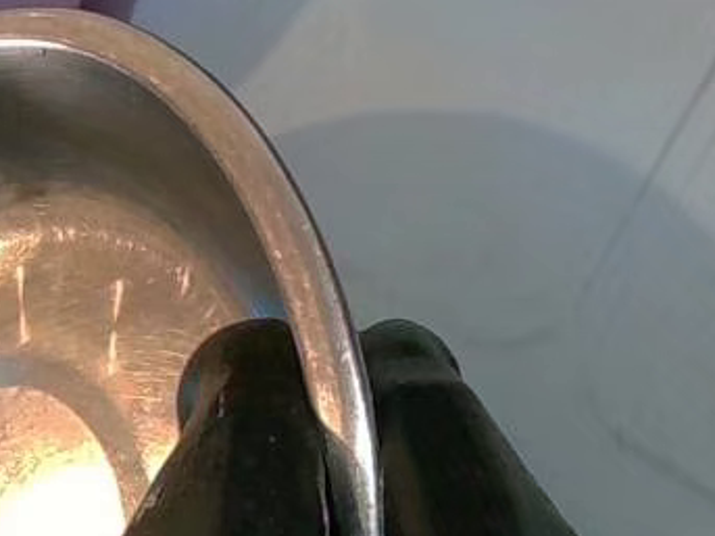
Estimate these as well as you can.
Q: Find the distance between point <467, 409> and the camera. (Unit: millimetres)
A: 75mm
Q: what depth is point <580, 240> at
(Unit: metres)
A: 0.118m
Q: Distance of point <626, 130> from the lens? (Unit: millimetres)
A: 123mm
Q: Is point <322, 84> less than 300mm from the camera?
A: yep
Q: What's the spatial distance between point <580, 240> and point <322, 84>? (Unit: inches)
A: 2.2in
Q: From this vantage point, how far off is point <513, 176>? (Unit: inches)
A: 5.0in
